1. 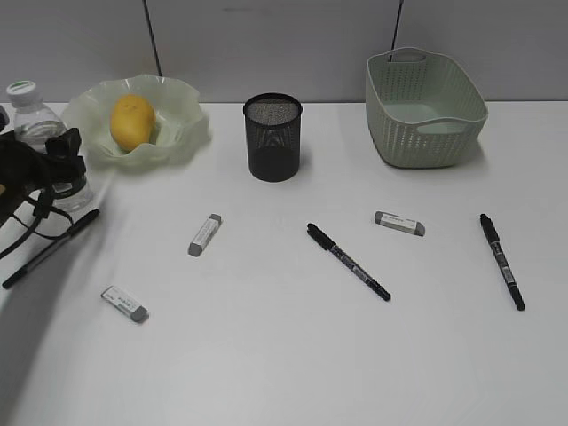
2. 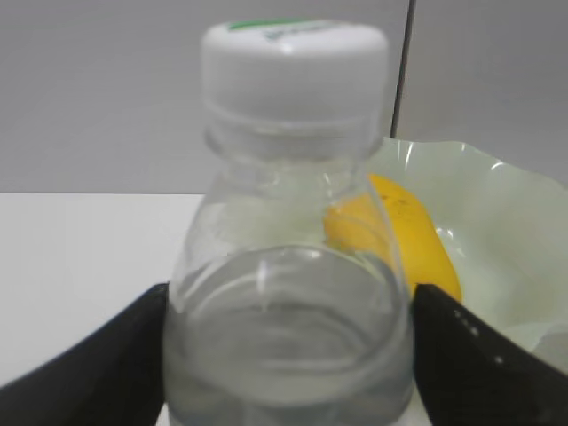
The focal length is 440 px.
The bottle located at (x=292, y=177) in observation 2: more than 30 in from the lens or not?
No
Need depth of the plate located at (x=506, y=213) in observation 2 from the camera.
11.5 in
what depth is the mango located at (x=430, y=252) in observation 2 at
8.9 in
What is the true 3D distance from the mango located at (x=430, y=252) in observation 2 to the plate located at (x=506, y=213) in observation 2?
3.9 in
